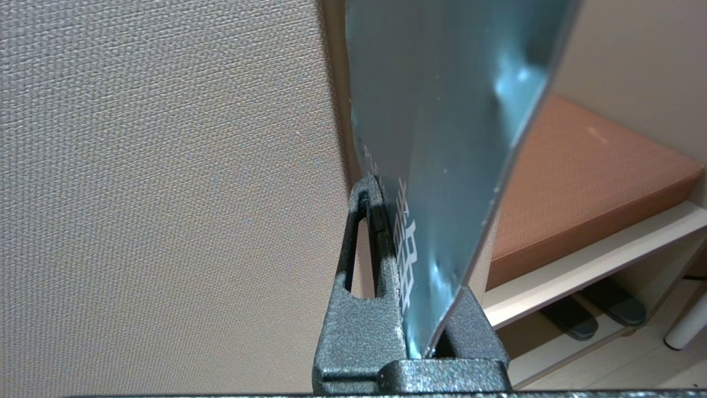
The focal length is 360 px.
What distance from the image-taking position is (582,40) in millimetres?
786

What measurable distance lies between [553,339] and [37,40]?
1048mm

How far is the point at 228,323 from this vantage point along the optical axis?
18.0 centimetres

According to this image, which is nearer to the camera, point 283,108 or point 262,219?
point 283,108

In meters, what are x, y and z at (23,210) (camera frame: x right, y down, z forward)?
(-0.104, 0.002, 0.113)

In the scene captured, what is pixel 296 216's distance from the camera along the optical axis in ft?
0.531

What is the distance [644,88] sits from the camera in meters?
0.710

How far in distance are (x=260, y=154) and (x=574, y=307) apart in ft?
3.280

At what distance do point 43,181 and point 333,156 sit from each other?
0.098 metres

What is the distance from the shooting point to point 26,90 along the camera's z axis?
0.098 meters

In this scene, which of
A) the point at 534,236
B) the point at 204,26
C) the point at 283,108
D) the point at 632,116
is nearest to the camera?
the point at 204,26

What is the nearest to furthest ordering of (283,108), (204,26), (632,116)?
1. (204,26)
2. (283,108)
3. (632,116)

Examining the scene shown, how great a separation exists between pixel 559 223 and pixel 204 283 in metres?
0.582

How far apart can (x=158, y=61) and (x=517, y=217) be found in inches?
23.42

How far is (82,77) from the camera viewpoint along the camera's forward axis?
102 mm

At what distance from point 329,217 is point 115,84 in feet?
0.318

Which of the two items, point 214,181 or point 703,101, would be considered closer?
point 214,181

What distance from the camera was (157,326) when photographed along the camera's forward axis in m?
0.161

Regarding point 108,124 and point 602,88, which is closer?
point 108,124

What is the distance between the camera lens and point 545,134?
0.771 metres

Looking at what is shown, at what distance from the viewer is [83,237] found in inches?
4.96

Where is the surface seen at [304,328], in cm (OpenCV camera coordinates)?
(-2.8, 7.2, 20.9)

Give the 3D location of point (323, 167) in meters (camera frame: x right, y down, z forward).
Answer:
(-0.012, -0.016, 0.153)
